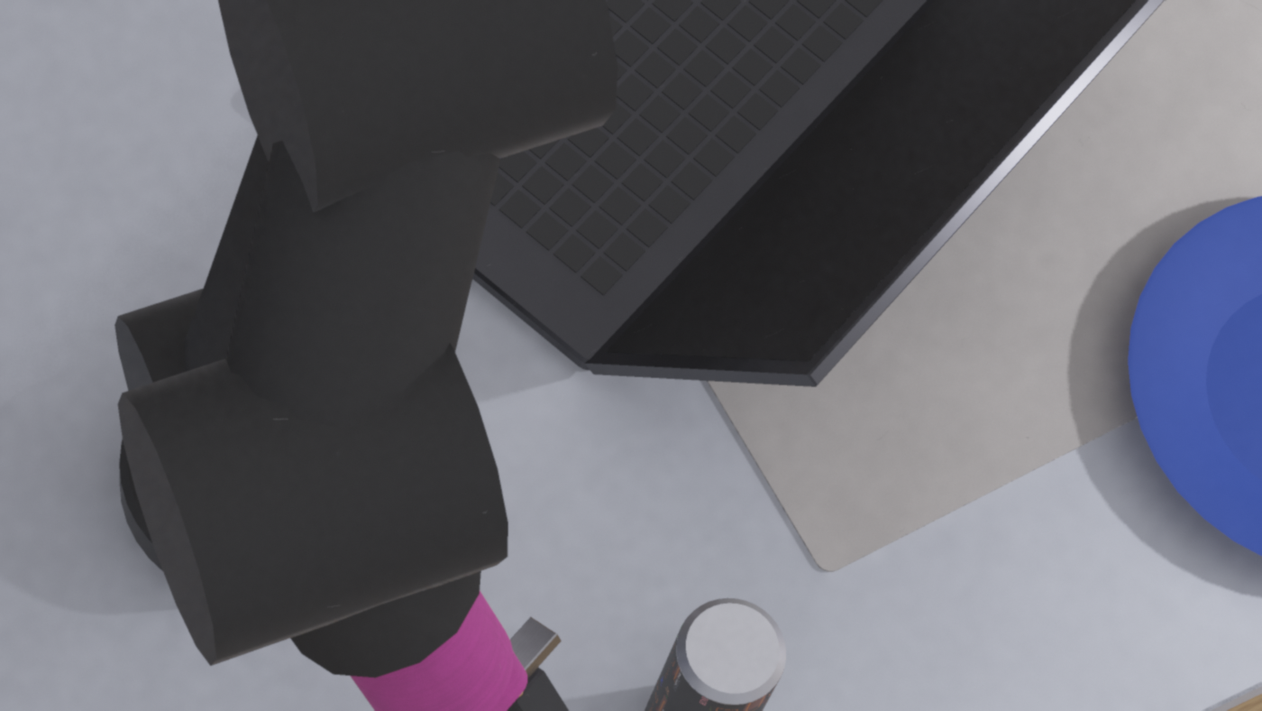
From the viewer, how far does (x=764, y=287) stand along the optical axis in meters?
1.856

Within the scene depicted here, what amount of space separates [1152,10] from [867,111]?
178 mm

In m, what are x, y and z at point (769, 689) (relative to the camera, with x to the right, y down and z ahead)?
(0.066, 0.158, 1.738)

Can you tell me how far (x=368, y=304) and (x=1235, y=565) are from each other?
0.842m

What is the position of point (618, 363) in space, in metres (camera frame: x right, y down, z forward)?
(-0.006, 0.004, 1.894)

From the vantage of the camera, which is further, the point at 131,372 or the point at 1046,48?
the point at 1046,48

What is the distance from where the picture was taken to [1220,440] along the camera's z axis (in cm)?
195.6

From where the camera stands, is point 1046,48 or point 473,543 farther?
point 1046,48

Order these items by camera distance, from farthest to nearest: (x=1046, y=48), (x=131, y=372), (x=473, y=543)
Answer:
(x=1046, y=48)
(x=131, y=372)
(x=473, y=543)

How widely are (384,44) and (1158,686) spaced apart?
2.808ft

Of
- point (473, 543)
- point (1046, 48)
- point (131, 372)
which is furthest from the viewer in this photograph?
point (1046, 48)

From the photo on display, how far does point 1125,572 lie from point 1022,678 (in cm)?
8.3

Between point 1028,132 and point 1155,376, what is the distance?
20.3cm

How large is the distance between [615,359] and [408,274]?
69.3 centimetres

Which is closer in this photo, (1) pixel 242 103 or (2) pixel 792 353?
(2) pixel 792 353

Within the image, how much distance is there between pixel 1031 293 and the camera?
1.980 metres

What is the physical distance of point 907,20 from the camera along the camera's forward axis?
79.69 inches

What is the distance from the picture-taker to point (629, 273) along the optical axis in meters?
1.943

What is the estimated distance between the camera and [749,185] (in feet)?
6.472

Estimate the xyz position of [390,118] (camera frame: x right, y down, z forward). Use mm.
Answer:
(-77, -76, 1181)

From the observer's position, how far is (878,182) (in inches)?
73.71

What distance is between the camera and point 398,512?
1224 mm

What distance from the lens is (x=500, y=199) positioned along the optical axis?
195.0 cm
